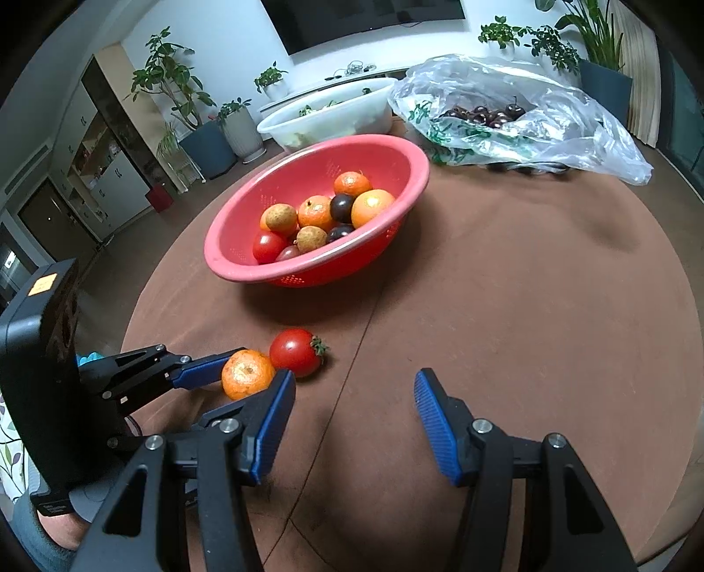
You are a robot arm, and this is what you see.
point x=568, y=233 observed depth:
16 cm
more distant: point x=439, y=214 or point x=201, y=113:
point x=201, y=113
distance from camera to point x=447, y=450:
7 cm
